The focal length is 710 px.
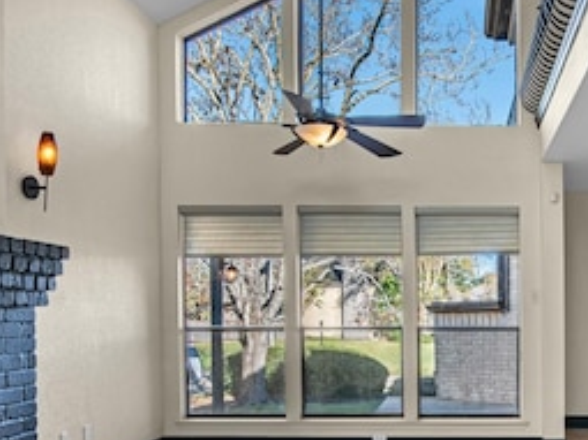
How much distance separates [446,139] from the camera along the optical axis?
6774 millimetres

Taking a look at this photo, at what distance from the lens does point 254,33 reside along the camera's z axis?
7416mm

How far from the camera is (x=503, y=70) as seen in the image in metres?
6.78

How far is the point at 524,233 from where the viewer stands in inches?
254

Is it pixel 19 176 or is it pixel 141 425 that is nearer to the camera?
pixel 19 176

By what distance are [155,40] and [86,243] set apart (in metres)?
2.34

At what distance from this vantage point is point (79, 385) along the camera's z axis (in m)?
5.68

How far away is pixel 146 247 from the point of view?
6.97 m

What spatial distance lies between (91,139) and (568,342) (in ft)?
16.3

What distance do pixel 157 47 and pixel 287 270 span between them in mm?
2362

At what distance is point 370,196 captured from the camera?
688cm

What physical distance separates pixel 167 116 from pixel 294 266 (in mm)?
1814

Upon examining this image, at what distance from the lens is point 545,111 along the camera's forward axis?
19.2ft

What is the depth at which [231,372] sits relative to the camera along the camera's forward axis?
23.3ft

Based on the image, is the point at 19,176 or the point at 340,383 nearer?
the point at 19,176

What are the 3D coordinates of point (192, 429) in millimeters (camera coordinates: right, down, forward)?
(-932, 2018, 7004)

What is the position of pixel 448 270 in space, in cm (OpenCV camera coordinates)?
(149, 48, 676)

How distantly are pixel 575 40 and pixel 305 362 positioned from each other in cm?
399

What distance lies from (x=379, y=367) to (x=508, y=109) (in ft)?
9.09

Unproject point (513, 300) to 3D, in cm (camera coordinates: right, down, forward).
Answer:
(208, 75, 650)
